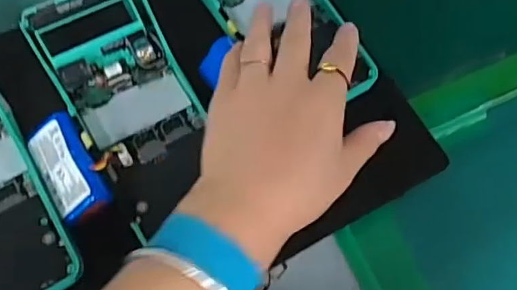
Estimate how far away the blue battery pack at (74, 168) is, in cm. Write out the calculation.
Edges: (43, 123), (92, 214)
Physical size ≈ 6.4 cm
Size in the image = sqrt((92 - 43)^2 + (214 - 123)^2) = 103 px
Focal length ≈ 540 px
Depth = focal length * physical size / size in the image = 540 * 6.4 / 103 = 33.6 cm
